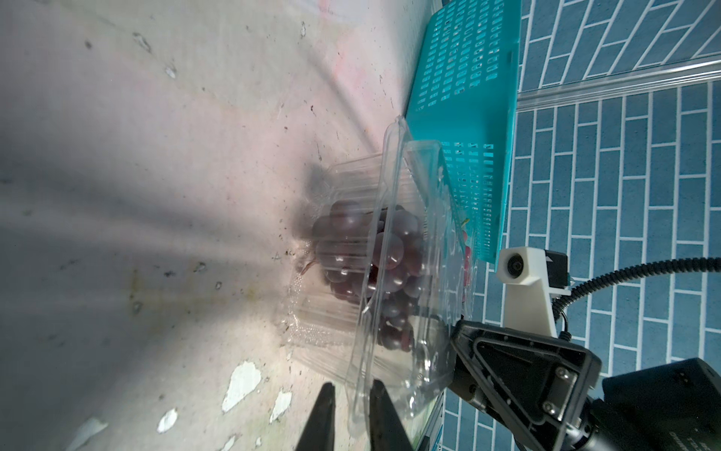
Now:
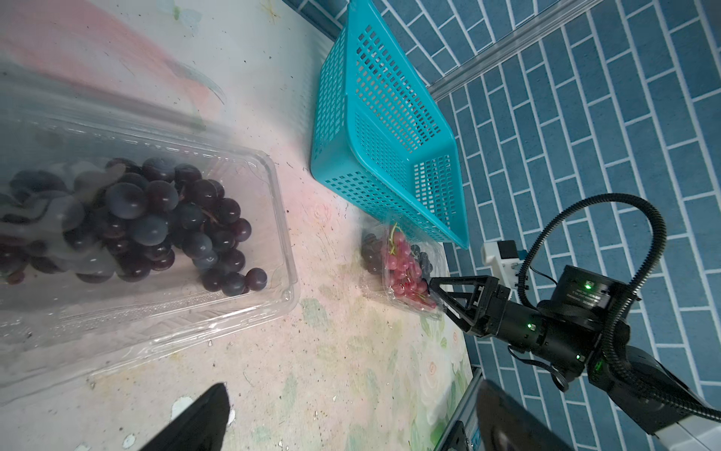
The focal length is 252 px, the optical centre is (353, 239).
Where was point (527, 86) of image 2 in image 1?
[621, 133]
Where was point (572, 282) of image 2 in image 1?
moved
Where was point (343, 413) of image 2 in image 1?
hidden
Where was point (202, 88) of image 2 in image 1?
out of view
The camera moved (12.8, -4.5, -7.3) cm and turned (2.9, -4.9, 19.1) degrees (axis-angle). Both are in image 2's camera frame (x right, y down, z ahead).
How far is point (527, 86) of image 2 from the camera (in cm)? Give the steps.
Same point in image 1: (621, 133)
Lens distortion: small, but non-square pixels can throw off triangulation
Depth by eye ~ 59.1 cm
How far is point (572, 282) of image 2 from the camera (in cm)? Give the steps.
Same point in image 1: it moved, so can't triangulate
Depth by eye ~ 31.0 cm
